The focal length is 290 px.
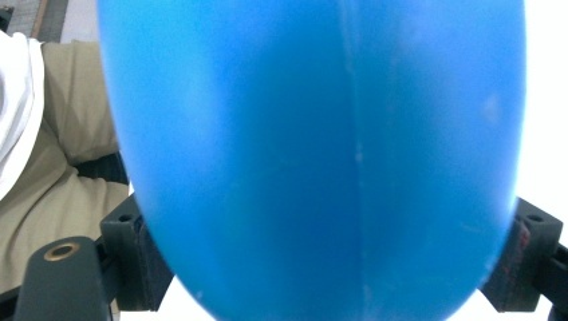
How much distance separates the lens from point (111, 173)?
0.439 metres

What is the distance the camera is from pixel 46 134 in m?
0.350

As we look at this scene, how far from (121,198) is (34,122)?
5.02 inches

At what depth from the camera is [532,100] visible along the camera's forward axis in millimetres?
214

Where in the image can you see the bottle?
(315, 154)

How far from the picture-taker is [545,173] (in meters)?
0.189

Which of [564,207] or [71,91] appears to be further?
[71,91]

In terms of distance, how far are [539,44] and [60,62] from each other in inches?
19.89

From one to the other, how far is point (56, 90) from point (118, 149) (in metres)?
0.112

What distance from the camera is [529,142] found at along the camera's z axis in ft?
0.655

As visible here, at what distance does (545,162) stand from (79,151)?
19.61 inches

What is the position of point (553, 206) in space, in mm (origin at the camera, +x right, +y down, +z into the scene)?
(167, 29, 179)

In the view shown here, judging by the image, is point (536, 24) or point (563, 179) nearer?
point (563, 179)

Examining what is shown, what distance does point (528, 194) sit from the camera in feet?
0.602

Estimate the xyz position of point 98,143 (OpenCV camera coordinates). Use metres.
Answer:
(-0.260, -0.023, 0.406)

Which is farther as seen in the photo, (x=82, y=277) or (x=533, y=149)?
(x=533, y=149)

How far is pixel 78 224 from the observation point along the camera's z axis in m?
0.298

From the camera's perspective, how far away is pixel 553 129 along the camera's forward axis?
0.203m
